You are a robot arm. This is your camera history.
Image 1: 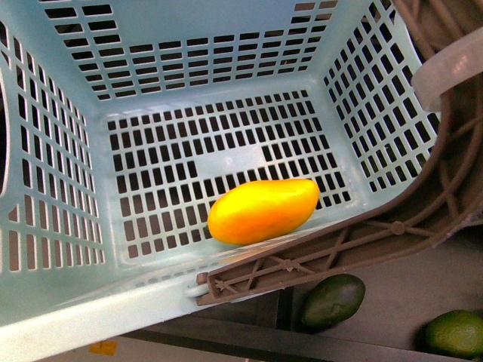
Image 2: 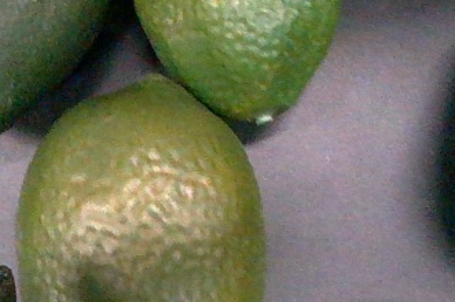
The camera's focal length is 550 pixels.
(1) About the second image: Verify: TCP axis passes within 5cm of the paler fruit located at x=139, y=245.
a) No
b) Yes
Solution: b) Yes
